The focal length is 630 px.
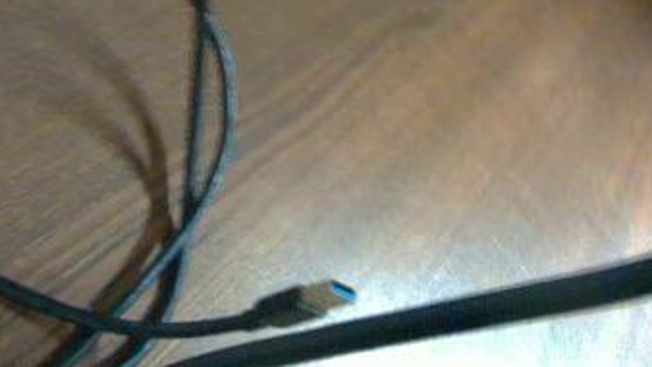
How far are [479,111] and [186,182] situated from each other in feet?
0.750

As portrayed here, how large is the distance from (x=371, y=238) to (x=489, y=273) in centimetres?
8.8

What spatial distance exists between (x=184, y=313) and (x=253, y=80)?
0.416 feet

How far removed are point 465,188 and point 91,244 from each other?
0.230 metres

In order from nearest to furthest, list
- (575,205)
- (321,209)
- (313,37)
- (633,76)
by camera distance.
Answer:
(321,209)
(313,37)
(575,205)
(633,76)

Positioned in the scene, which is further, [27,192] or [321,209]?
[321,209]

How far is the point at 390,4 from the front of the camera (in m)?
0.411

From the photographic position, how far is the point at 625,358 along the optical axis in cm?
41.4

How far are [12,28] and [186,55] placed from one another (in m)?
0.076

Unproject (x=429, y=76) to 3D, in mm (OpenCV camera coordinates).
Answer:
(65, -68, 405)

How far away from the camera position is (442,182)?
0.372 metres

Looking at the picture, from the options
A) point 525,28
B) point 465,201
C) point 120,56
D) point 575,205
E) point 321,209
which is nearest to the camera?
point 120,56

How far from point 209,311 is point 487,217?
0.198m

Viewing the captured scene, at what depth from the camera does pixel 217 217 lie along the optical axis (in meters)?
0.273

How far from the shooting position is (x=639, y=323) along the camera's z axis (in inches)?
17.29

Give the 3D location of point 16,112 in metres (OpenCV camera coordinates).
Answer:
(-0.120, -0.027, 0.239)

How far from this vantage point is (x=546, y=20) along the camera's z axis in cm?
53.2

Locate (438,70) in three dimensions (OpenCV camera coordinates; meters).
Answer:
(0.073, -0.073, 0.415)

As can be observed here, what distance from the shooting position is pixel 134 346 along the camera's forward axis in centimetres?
22.8

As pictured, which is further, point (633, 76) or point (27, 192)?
point (633, 76)

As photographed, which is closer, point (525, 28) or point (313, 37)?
point (313, 37)

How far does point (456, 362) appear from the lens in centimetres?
32.3

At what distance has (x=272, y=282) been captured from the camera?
277 millimetres
